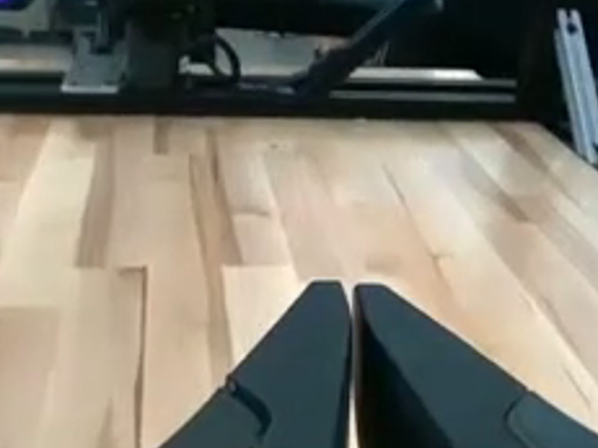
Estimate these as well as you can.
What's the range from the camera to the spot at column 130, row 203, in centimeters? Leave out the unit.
46.0
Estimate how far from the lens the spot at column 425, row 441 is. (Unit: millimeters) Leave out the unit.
73
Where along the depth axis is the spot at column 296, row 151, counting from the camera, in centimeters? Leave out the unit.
55.2
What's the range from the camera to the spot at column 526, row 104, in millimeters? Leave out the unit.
739
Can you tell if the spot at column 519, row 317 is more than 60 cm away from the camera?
no
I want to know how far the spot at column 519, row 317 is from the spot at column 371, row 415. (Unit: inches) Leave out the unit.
12.4
